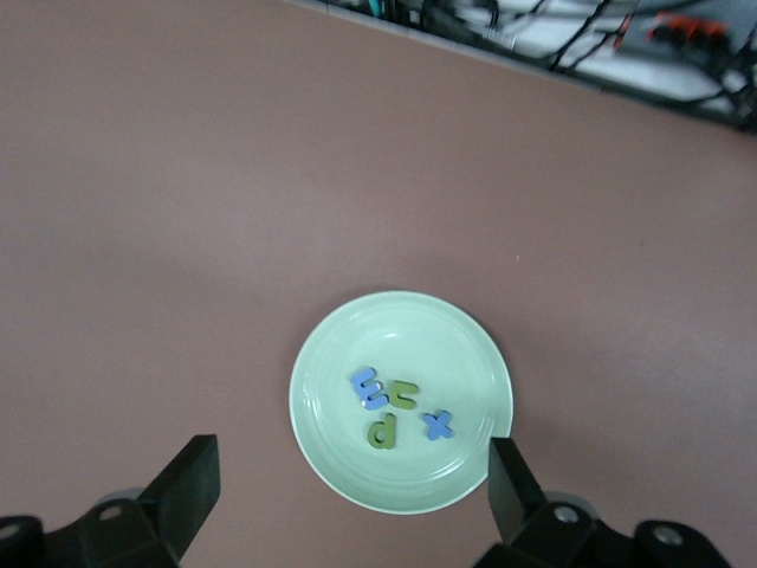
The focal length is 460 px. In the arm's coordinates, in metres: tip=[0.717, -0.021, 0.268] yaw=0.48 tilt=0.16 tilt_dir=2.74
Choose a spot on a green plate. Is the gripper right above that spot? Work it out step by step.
Green plate: pixel (421, 342)
Spot straight below the gripper: (401, 364)
Gap right in the image ≈ 0.019 m
Gap up in the image ≈ 0.022 m
Image right, in the arm's axes = (cos(yaw), sin(yaw)) = (cos(0.48), sin(0.48)) = (0.887, 0.462)
Image up, in the arm's axes = (-sin(yaw), cos(yaw)) = (-0.462, 0.887)
Move = gap right × image right + gap up × image up = 0.019 × (0.887, 0.462) + 0.022 × (-0.462, 0.887) = (0.007, 0.028) m
Goal = tip + move = (0.717, -0.021) + (0.007, 0.028) = (0.724, 0.007) m
Distance to move = √(0.007² + 0.028²) = 0.029 m
Lined up (within 0.02 m)? 0.029 ≥ 0.02, so no
